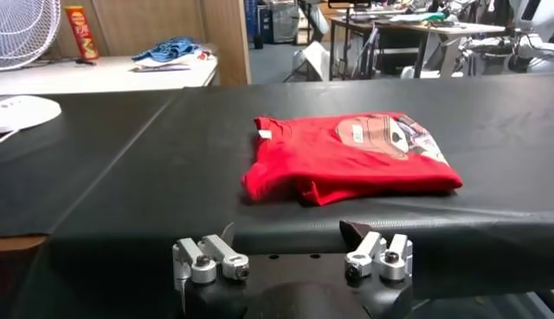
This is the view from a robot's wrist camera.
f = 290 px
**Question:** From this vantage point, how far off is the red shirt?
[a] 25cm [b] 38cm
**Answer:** b

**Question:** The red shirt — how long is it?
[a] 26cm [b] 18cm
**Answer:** a

